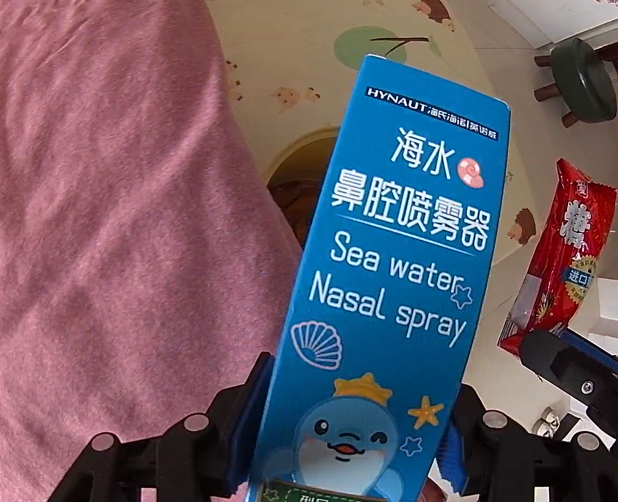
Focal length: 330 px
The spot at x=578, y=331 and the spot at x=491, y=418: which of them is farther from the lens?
It's the spot at x=578, y=331.
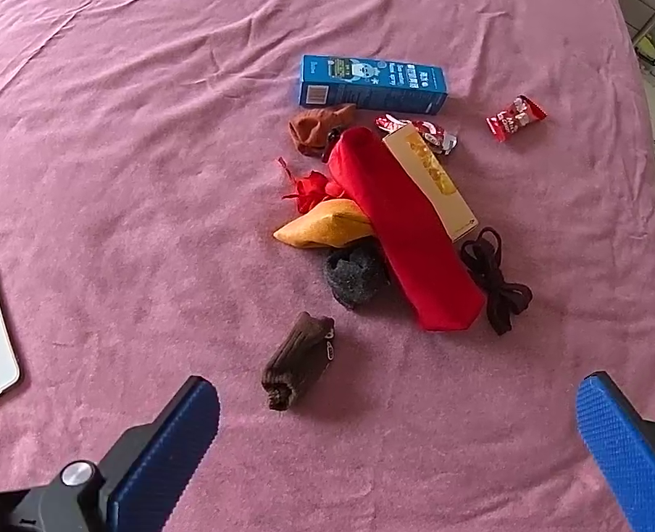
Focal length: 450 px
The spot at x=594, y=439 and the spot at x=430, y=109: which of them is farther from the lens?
It's the spot at x=430, y=109.
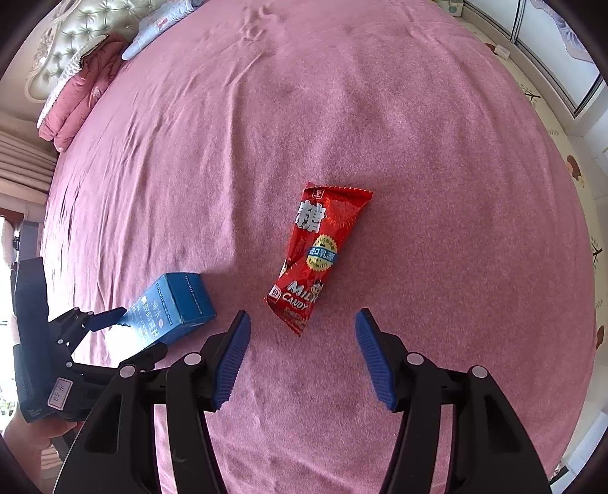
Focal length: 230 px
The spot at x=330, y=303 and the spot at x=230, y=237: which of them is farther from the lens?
It's the spot at x=230, y=237.
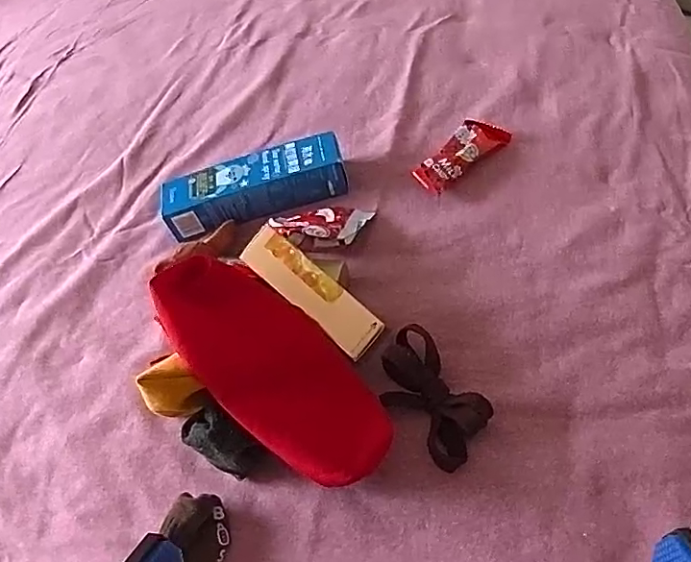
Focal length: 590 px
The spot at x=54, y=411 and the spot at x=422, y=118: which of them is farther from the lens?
It's the spot at x=422, y=118.
